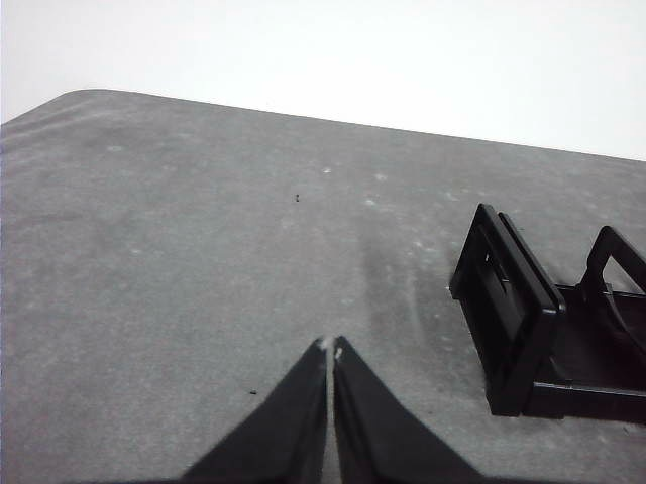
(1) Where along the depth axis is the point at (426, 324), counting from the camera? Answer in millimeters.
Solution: 327 mm
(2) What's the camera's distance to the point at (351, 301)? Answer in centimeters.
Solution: 33.8 cm
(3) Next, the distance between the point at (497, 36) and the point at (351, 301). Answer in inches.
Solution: 19.2 in
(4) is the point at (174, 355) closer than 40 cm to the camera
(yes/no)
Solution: yes
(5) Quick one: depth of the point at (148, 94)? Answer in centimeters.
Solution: 69.9 cm
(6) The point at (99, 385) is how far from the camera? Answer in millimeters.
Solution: 249 mm
